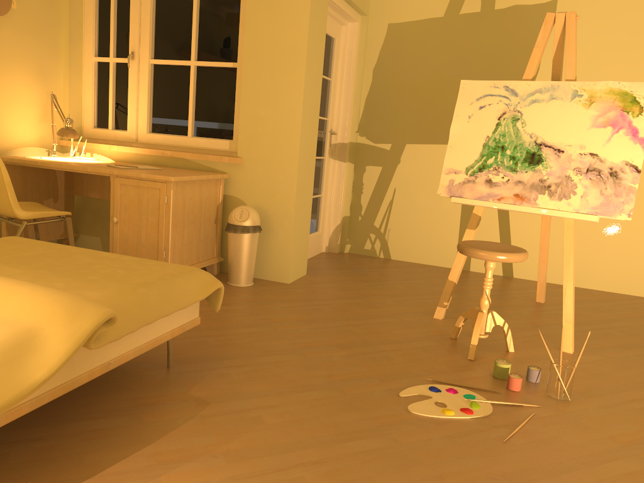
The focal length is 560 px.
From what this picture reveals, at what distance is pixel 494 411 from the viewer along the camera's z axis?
222cm

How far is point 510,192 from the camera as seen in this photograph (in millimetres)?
3163

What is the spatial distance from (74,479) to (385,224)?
3.80m

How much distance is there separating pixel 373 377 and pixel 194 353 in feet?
2.70

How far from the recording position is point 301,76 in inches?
145

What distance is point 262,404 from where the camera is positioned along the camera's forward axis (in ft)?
6.94

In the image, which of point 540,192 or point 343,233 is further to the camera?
point 343,233

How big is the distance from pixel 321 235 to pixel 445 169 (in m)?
1.85

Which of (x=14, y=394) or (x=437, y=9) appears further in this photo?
(x=437, y=9)

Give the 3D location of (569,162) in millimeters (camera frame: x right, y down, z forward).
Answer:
(1337, -426, 3013)

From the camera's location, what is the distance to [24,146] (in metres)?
4.06

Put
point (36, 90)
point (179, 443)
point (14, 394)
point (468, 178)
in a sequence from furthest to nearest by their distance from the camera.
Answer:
point (36, 90) → point (468, 178) → point (179, 443) → point (14, 394)

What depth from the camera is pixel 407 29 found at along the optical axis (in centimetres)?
476

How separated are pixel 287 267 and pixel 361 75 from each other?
2.02 metres

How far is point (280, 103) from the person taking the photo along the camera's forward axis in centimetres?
375

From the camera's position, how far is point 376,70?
490 centimetres

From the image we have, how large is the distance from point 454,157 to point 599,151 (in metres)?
0.79

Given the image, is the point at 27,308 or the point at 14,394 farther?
the point at 27,308

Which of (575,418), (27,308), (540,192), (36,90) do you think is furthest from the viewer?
(36,90)

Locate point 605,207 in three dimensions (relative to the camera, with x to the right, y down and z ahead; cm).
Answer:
(147, -17, 289)

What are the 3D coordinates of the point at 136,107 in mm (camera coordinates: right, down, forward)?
(-1422, -1031, 4283)

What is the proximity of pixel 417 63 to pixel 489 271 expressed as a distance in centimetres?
257

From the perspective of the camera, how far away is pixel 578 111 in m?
3.02
